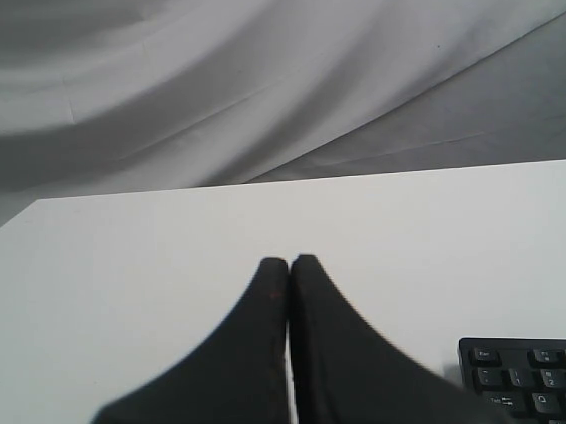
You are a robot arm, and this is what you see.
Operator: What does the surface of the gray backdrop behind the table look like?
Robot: soft folds and wrinkles
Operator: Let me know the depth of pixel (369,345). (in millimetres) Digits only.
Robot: 79
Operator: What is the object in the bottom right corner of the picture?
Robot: It is part of a black keyboard or keypad.
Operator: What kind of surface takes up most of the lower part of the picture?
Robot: It is a plain white tabletop.
